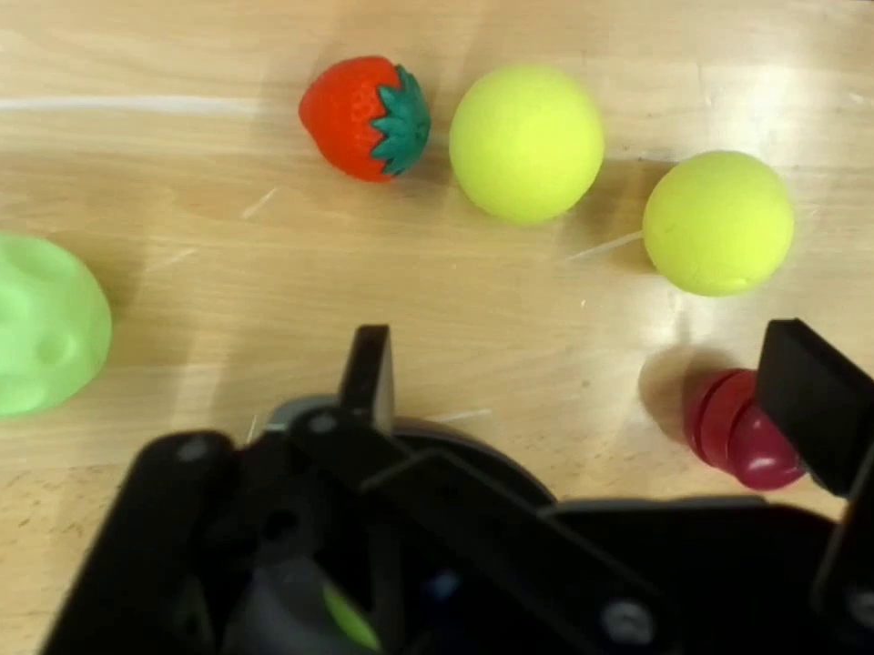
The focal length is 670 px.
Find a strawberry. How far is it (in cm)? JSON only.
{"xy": [350, 116], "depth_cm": 22.9}
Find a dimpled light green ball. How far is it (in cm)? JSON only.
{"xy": [0, 323], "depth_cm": 20.4}
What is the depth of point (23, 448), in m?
0.276
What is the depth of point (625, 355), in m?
0.314
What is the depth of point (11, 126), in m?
0.259
